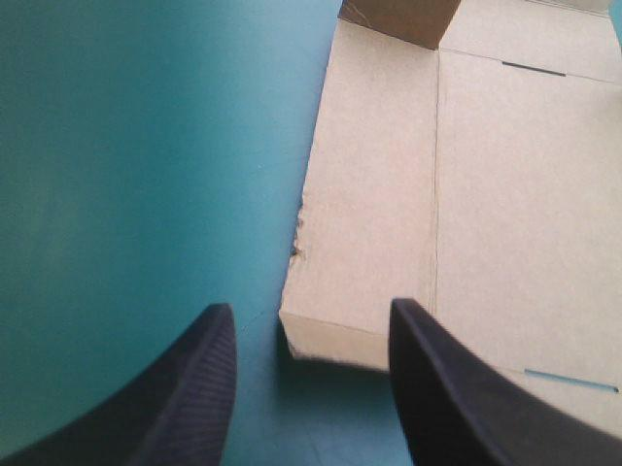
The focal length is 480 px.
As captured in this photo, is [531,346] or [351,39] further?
[351,39]

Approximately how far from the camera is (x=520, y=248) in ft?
1.109

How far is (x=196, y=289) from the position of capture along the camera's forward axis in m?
0.299

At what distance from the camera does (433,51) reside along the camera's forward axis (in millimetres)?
434

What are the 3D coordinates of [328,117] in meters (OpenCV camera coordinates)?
(0.017, -0.072, 0.381)

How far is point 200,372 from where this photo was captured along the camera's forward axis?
88 millimetres

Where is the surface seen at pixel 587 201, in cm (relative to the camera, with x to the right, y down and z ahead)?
(21.1, -0.6, 36.5)

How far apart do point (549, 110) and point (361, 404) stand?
0.295 m

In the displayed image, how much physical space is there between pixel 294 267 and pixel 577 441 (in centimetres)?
25.5

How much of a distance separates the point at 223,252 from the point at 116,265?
6.6 cm

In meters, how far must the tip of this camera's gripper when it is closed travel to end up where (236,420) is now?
0.172

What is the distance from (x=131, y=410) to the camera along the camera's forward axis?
0.243ft

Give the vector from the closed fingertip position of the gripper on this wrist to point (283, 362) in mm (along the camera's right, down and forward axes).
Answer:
(-16, 59, 162)

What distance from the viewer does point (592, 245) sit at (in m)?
0.346

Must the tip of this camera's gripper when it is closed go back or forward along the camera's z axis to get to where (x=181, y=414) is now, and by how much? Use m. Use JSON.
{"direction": "back", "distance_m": 0.044}

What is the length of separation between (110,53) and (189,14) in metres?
0.080

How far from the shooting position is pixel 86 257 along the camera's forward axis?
11.92 inches

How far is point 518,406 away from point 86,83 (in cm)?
38.6

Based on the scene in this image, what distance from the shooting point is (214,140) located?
359 mm

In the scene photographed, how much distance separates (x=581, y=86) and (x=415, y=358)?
0.425 metres

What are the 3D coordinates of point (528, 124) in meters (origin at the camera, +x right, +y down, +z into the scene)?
(0.182, -0.070, 0.399)

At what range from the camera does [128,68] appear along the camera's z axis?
1.272ft

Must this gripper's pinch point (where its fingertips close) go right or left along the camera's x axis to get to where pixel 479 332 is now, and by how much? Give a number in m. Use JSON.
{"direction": "right", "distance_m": 0.107}

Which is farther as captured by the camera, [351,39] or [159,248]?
[351,39]
